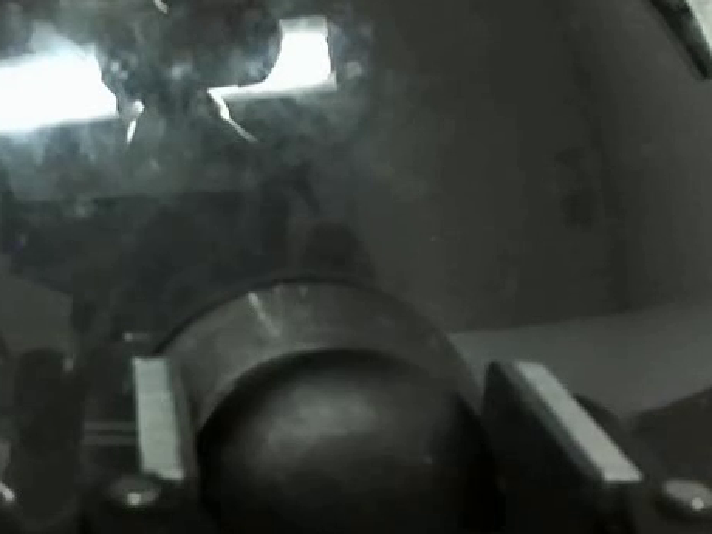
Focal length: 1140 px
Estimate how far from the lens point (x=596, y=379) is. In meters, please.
0.222 meters.
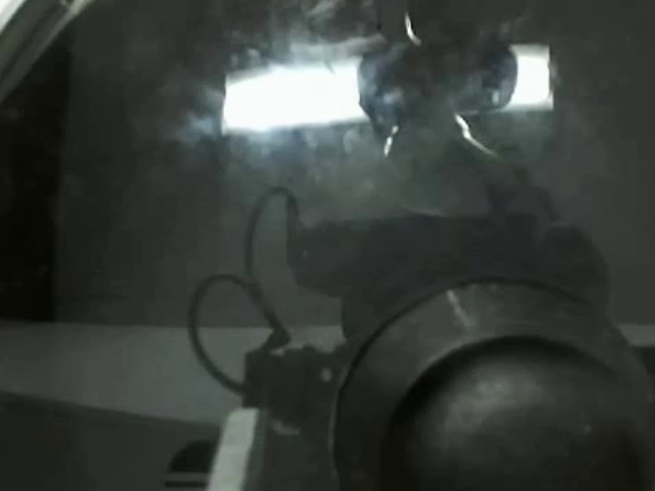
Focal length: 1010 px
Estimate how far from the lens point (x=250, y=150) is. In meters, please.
0.209 meters.
